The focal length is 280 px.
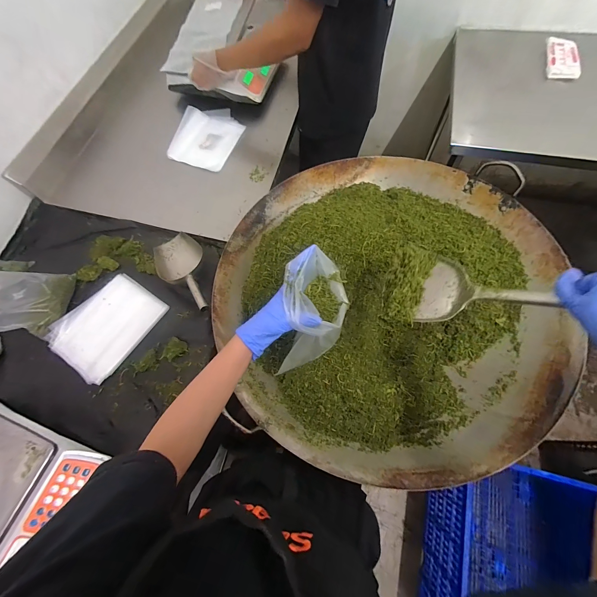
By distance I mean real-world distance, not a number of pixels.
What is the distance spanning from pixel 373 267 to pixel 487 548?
1306mm

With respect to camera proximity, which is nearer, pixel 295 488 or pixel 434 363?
pixel 295 488

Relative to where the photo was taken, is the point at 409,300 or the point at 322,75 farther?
the point at 322,75

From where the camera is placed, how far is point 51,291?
0.697 meters

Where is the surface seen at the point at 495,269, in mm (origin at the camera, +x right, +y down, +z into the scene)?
(482, -70, 688)

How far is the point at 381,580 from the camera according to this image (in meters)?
1.130

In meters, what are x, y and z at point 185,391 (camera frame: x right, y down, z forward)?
(-0.159, 0.131, 0.398)

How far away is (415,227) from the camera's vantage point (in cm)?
73.4

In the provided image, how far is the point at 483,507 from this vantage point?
1.206 m

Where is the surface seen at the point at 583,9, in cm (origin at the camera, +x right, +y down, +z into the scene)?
(104.4, -105.8, 103.2)

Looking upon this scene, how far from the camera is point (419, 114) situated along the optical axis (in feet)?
4.883

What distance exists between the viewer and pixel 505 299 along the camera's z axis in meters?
0.395

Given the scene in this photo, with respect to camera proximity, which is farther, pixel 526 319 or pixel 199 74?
pixel 199 74

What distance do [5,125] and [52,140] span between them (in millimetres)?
103

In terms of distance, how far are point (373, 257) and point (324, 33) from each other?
1.917 ft

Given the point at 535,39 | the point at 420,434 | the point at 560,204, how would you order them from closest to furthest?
the point at 420,434
the point at 535,39
the point at 560,204

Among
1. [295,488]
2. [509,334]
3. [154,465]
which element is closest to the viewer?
[154,465]

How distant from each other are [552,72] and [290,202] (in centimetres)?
105.5

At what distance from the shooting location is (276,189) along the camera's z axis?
79.4cm

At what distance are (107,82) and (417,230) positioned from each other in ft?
3.764

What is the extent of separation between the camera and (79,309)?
0.724 m

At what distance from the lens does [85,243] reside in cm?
81.2

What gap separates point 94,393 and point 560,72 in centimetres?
172.7
